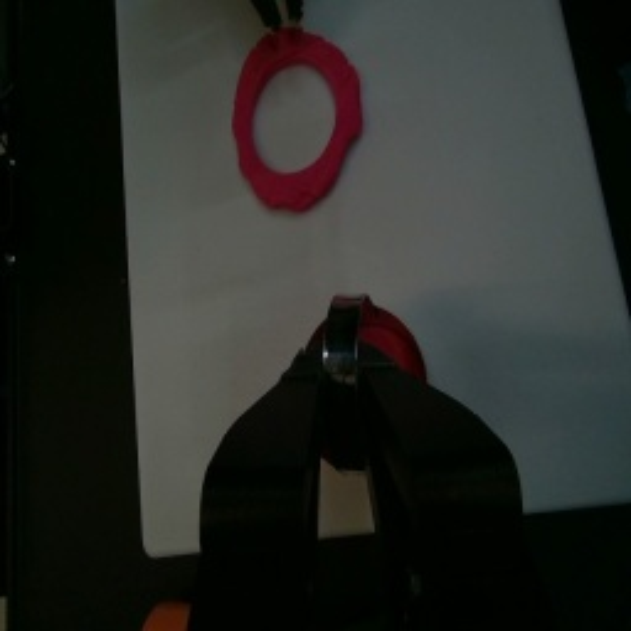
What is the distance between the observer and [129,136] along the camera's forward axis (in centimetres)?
24.7

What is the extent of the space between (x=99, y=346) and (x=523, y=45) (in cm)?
26.6

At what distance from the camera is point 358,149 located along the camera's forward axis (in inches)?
8.06

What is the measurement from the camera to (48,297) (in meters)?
0.252

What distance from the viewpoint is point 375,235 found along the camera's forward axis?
0.649 ft

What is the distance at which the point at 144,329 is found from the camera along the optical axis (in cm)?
22.9

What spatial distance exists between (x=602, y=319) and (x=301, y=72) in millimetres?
177

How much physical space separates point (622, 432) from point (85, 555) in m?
0.280

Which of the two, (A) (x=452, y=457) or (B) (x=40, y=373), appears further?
(B) (x=40, y=373)

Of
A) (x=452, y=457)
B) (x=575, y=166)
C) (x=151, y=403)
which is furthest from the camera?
(x=151, y=403)

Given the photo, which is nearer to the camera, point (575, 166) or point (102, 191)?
point (575, 166)

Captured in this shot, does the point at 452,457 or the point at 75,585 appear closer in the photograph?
the point at 452,457

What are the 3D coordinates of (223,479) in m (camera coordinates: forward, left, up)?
(0.072, 0.017, -0.023)

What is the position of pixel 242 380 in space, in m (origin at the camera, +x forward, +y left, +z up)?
(0.209, 0.038, -0.026)

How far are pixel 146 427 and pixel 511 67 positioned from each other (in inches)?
9.50

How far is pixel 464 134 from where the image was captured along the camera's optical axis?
191 millimetres

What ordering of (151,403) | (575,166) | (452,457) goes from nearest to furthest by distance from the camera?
(452,457), (575,166), (151,403)

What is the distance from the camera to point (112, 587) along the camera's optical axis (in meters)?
0.217

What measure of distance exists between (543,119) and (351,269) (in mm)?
105

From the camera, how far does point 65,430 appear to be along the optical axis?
0.780 feet

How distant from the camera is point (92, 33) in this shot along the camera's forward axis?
0.871 feet

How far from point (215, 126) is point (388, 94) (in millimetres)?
102

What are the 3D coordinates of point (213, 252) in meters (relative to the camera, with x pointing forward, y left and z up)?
(0.222, 0.057, 0.027)
